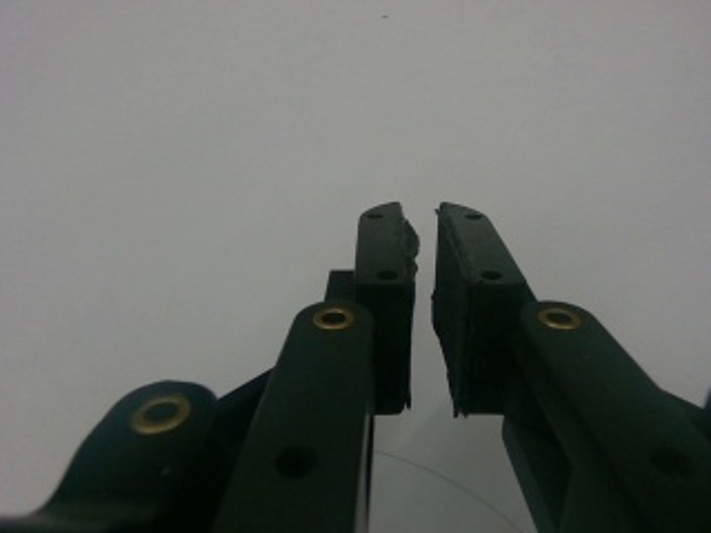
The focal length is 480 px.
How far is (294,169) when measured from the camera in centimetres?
18.8

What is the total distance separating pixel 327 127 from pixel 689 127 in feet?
0.455

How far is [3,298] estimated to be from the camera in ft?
0.565

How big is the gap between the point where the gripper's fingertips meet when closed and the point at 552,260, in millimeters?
65

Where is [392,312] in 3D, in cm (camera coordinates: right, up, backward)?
(0.6, -0.7, -7.8)

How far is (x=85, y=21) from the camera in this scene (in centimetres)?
27.6

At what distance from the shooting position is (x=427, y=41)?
22.3 cm

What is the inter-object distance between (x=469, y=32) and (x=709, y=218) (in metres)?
0.134

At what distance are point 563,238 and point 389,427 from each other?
8.2 cm

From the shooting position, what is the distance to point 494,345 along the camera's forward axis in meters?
0.080

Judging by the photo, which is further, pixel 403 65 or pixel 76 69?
pixel 76 69

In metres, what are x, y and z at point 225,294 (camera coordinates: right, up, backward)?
(-0.042, -0.009, -0.160)

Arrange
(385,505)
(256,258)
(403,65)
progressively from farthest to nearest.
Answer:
(403,65) → (256,258) → (385,505)

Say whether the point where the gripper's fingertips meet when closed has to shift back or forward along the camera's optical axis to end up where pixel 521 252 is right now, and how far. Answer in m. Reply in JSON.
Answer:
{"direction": "forward", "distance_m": 0.045}

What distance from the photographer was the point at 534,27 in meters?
0.217

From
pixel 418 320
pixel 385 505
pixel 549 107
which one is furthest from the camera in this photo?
pixel 549 107

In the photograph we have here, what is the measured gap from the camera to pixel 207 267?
0.167 metres

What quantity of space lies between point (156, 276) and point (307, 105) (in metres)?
0.095

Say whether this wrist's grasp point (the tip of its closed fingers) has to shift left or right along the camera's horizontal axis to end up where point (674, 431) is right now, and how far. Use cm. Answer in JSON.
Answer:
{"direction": "right", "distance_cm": 2.3}

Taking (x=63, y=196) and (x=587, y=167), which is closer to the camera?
(x=587, y=167)

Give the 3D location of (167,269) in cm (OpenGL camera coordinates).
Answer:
(-6.4, -0.1, -16.9)

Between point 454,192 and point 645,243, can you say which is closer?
point 645,243

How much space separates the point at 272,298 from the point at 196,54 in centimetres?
15.2

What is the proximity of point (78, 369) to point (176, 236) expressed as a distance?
0.053 meters

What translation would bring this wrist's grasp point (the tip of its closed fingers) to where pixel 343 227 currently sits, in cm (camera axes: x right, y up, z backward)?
(-1.6, 0.9, -6.1)

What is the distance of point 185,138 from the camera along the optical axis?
20.7 cm

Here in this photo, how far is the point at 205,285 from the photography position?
0.163 meters
